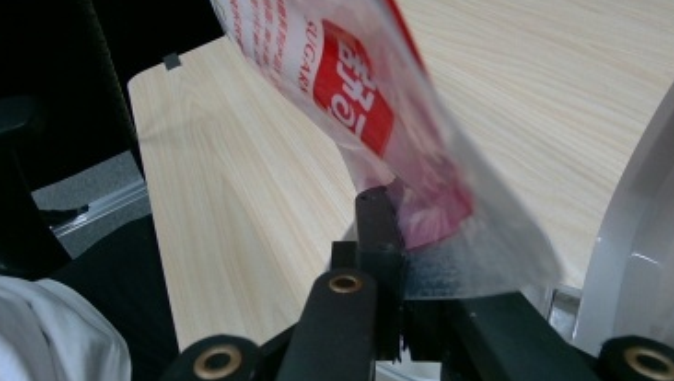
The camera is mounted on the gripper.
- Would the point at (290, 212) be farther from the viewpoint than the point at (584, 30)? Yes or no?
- no
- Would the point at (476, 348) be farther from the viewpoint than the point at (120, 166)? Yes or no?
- no
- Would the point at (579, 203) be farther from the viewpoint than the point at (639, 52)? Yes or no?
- no
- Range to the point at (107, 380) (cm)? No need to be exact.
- 31 centimeters
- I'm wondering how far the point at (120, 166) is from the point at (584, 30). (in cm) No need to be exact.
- 151 centimeters
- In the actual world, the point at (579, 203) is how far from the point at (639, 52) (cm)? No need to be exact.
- 19 centimeters
